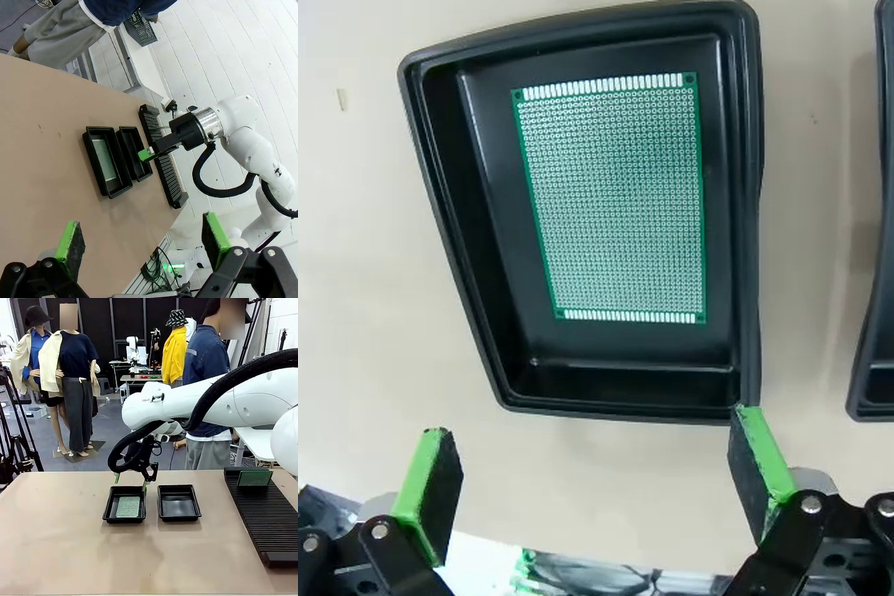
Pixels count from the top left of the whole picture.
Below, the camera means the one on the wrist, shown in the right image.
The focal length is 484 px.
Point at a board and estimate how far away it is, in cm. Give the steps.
Pixel: (616, 199)
Opposite edges: (532, 207), (702, 198)
Size in pixels = sqrt((702 - 532)**2 + (207 - 198)**2) = 170 px
Real size ~ 7.8 cm
Depth = focal length * real size / size in pixels = 484 * 7.8 / 170 = 22.2 cm
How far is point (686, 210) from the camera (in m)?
0.207
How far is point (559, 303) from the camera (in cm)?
24.8
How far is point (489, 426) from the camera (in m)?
0.321
